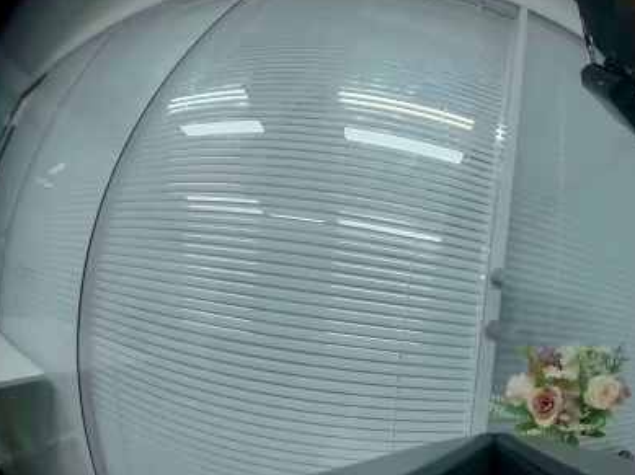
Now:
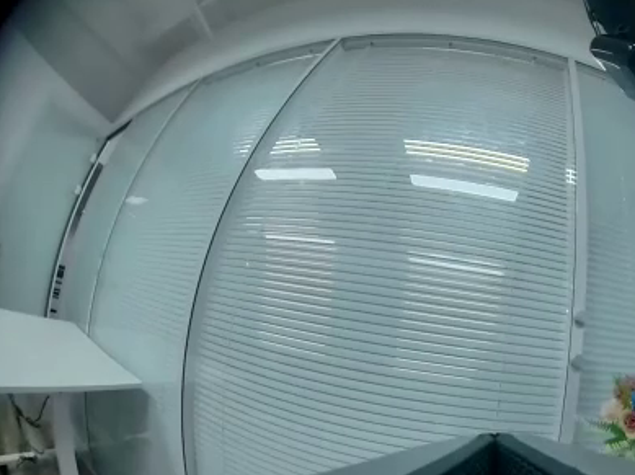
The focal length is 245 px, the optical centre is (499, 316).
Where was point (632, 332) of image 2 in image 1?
[560, 296]
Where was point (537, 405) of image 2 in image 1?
[446, 380]
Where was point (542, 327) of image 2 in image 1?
[452, 287]
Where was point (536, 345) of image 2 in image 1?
[443, 308]
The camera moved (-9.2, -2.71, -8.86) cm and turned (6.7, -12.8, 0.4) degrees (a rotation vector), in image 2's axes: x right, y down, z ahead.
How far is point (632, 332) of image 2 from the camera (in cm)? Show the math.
In image 1: (560, 296)
Lens distortion: too large to triangulate
Depth: about 63.9 cm
